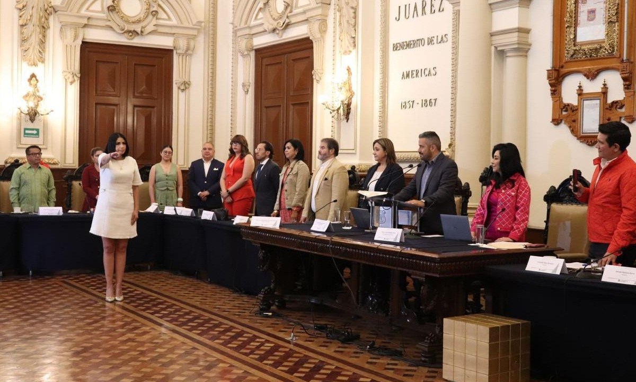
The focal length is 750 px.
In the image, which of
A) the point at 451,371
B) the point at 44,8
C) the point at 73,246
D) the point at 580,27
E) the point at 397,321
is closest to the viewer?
the point at 451,371

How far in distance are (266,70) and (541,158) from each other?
500 cm

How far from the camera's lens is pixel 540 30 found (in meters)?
6.78

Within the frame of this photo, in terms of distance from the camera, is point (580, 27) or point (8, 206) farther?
point (8, 206)

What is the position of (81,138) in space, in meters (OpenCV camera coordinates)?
(-3.40, -0.75, 10.77)

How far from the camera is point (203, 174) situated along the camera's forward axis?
8.23 meters

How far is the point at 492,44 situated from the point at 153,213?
3.90m

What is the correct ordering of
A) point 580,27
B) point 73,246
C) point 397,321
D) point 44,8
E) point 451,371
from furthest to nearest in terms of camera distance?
point 44,8 → point 73,246 → point 580,27 → point 397,321 → point 451,371

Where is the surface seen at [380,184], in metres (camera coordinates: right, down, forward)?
(0.48, -0.05, 5.75)

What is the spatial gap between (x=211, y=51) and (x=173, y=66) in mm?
623

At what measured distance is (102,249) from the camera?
7812 millimetres

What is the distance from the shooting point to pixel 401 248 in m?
4.27

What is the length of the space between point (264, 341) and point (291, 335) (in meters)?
0.23

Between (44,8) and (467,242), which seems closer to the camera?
(467,242)

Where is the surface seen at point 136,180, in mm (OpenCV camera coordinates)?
(-1522, -87, 6289)

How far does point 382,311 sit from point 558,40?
124 inches

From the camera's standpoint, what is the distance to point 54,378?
4.01 m

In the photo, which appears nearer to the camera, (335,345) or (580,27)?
(335,345)

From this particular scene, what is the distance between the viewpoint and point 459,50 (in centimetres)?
722

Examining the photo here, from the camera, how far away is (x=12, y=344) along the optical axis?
4742 millimetres

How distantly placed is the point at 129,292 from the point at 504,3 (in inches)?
170

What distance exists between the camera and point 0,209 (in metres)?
8.44

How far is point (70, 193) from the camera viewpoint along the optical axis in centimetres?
891
